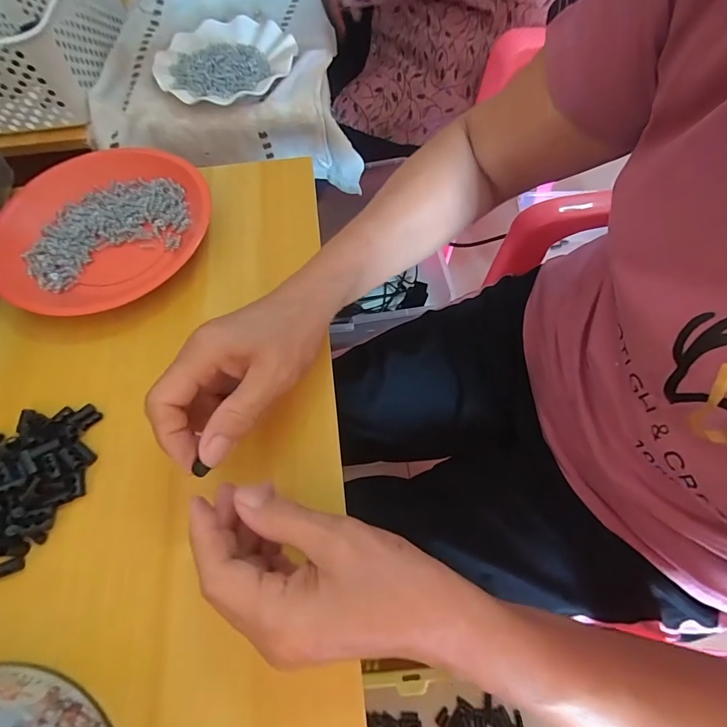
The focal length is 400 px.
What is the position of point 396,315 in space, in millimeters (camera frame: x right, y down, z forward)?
(45, -68, 554)

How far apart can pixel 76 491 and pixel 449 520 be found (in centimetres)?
30.7

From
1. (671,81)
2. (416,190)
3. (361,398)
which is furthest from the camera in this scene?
(361,398)

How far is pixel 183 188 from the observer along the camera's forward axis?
388mm

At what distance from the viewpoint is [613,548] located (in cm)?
35.8

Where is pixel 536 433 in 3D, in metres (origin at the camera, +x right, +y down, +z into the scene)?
(0.175, 0.069, 0.417)

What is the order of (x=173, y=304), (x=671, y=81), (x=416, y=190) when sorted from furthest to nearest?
1. (x=173, y=304)
2. (x=416, y=190)
3. (x=671, y=81)

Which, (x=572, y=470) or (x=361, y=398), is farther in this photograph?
(x=361, y=398)

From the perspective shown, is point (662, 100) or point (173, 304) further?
point (173, 304)

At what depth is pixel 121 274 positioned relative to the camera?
0.364 meters

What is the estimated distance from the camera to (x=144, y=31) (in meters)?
0.564

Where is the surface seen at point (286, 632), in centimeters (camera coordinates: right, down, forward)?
(-3.3, 11.6, 18.4)

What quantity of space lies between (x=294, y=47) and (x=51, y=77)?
0.956 feet

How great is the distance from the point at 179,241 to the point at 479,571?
410 mm

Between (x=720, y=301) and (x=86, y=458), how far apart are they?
0.399m

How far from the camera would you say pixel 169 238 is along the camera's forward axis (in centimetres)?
37.7

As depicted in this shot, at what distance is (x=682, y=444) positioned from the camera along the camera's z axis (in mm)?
229

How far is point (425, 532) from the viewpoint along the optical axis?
39.2cm

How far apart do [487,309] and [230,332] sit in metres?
0.336

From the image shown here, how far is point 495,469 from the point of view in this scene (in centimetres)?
41.5

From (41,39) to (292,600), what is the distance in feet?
1.962

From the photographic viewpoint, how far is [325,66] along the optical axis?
0.519m
